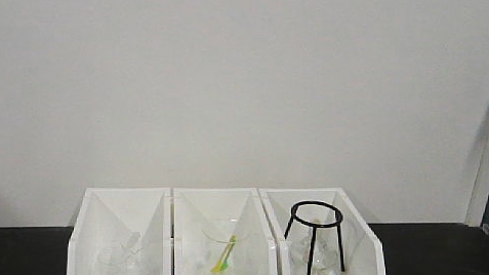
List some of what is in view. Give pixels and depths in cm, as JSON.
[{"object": "glass flask in right bin", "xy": [322, 251], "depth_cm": 84.8}, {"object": "yellow green dropper", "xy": [221, 266], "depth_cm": 85.6}, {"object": "black wire tripod stand", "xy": [294, 219], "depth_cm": 92.5}, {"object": "glass beaker in middle bin", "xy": [220, 241], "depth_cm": 93.8}, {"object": "glassware in left bin", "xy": [114, 265], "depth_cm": 87.8}]
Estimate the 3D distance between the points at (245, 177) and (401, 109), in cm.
31.6
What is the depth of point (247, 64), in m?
0.894
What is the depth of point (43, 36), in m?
0.869
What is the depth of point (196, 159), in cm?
96.8
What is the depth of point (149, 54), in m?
0.885
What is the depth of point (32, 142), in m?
0.943
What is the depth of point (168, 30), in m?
0.868
